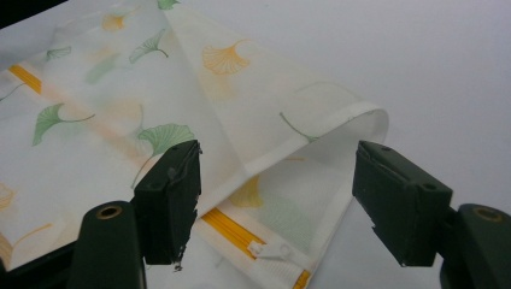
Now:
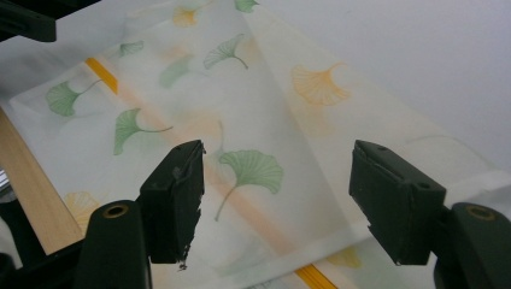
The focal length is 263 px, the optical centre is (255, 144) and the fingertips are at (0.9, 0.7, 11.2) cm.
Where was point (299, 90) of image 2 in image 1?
[208, 65]
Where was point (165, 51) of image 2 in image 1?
[93, 52]
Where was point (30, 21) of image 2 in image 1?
out of view
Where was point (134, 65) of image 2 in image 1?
[60, 68]
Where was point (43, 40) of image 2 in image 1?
out of view
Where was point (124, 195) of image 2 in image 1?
[40, 180]
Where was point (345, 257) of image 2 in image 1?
[248, 198]
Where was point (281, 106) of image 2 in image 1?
[194, 82]
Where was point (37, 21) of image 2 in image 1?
out of view
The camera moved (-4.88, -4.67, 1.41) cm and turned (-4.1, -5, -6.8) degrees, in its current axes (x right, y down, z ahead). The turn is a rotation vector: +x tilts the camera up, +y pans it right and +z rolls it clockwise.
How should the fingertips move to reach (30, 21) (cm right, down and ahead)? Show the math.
In image 1: out of view, so can't triangulate
Depth ~ 21.6 cm
Right of the camera ~ -18.6 cm
Down from the camera ~ -10.2 cm
Offset = (right, down, depth) - fingertips = (-18.6, -10.2, 21.6) - (0.9, 0.7, 11.2) = (-19.5, -10.9, 10.4) cm
Would the fingertips close on that exact spot? no
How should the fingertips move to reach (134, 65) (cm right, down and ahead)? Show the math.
In image 1: (60, 68)
Lens distortion: small
Without the rotation = (60, 68) rotated by (4.1, 5, 6.8) degrees = (100, 31)
Disparity in x = 100 - 134 = -34 px
Pixels from centre = 100 - 255 = -155 px
Depth = (focal length * move right - pixels from centre * move ahead) / disparity = (263 * (-4.88) - (-155) * 1.41) / (-34) = (-1283.44 - (-218.55)) / (-34) = -1064.89 / (-34) = 31.3 cm
Right of the camera = (x - centre x) * depth / focal length = (134 - 255) * 31.3 / 263 = -14.4 cm
Down from the camera = (y - centre y) * depth / focal length = (65 - 144) * 31.3 / 263 = -9.4 cm
Offset = (right, down, depth) - fingertips = (-14.4, -9.4, 31.3) - (0.9, 0.7, 11.2) = (-15.3, -10.1, 20.1) cm
Would the fingertips close on that exact spot? no
